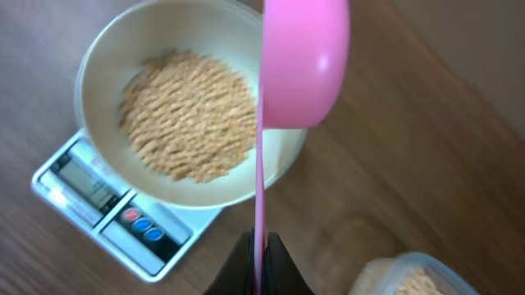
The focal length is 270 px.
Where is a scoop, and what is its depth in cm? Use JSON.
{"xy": [305, 24], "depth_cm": 10.4}
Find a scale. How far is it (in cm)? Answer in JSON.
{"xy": [146, 232], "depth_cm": 25.2}
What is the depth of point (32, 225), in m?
0.245
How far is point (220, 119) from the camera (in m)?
0.250
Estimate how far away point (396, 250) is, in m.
0.337
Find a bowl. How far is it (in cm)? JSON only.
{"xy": [212, 27], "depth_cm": 23.0}
